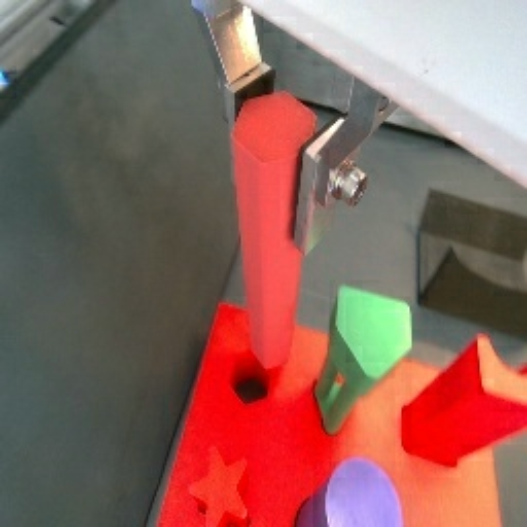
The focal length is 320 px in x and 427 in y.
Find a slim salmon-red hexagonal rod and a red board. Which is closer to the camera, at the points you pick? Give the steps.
Slim salmon-red hexagonal rod: pixel (270, 134), depth ≈ 12.4 cm
Red board: pixel (287, 449), depth ≈ 23.9 cm
Depths: 12.4 < 23.9
Closer to the camera: slim salmon-red hexagonal rod
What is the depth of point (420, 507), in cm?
22.4
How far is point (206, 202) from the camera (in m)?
0.35
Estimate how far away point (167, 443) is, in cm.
27.6
